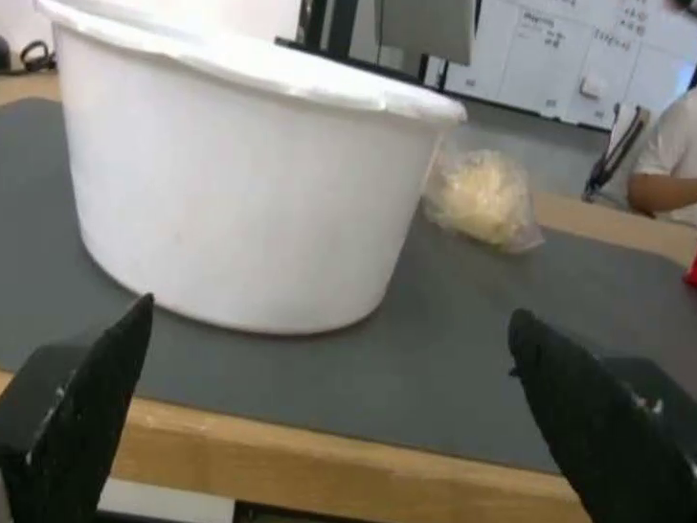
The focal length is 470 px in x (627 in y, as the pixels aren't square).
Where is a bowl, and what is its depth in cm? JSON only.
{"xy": [236, 178], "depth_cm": 18.3}
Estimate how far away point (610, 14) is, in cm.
273.8
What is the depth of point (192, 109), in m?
0.172
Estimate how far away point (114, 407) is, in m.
0.107
